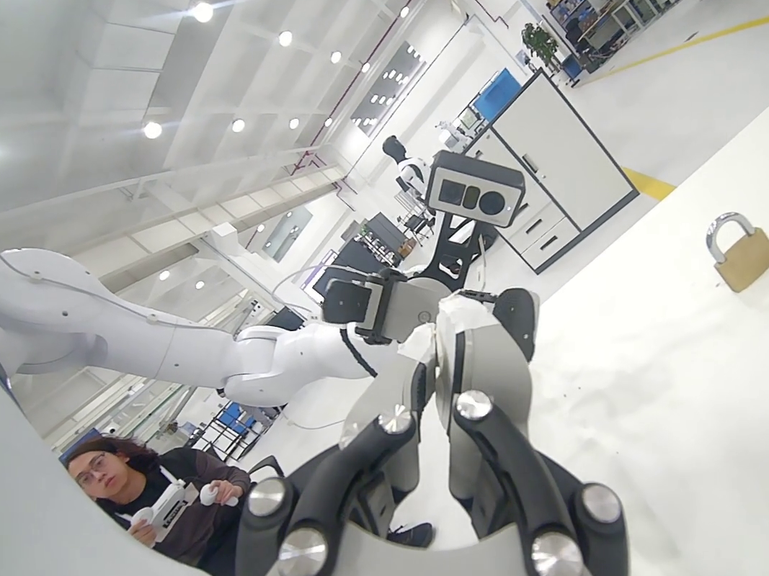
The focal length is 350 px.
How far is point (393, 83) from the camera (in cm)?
595.1
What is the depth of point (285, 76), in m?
4.67
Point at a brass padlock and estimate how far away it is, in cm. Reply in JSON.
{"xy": [749, 258], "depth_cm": 27.0}
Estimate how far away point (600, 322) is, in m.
0.40
